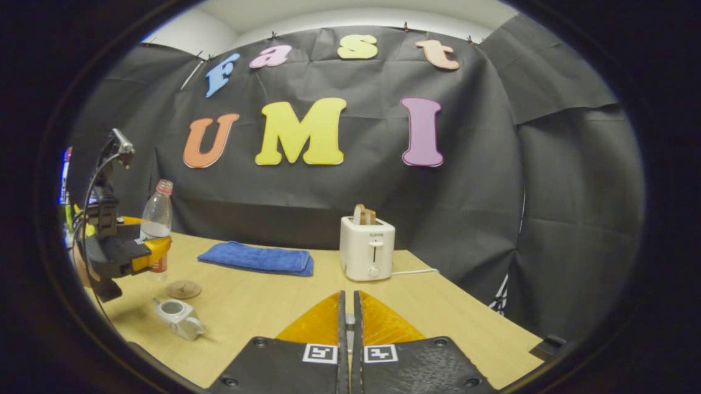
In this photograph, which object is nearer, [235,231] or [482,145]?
[482,145]

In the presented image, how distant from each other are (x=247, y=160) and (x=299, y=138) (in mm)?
224

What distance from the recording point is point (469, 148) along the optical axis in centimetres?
63.6

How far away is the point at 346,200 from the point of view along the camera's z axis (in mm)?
683

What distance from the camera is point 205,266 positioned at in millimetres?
425

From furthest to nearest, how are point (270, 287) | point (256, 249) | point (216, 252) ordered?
point (256, 249)
point (216, 252)
point (270, 287)

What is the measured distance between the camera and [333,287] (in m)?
0.422

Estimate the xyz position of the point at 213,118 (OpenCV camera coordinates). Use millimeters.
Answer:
(-627, -441, 717)

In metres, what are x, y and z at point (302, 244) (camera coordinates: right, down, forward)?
(-0.176, 0.191, 0.701)

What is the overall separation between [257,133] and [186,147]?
407 mm

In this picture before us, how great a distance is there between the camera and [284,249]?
604 millimetres

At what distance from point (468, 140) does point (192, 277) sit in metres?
0.988

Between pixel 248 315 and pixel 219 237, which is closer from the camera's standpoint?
pixel 248 315

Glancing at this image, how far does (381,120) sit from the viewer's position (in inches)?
26.20

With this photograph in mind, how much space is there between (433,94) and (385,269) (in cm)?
71.4

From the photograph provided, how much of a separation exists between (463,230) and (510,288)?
429 millimetres

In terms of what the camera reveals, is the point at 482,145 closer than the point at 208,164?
Yes

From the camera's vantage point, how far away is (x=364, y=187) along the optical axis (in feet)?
2.228

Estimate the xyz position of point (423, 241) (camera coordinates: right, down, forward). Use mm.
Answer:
(267, 175, 684)

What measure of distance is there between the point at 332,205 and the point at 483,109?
741 mm

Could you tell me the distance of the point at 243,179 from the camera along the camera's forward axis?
27.26 inches

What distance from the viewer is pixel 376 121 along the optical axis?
66.9 cm

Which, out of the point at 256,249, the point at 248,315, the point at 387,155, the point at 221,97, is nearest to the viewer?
the point at 248,315
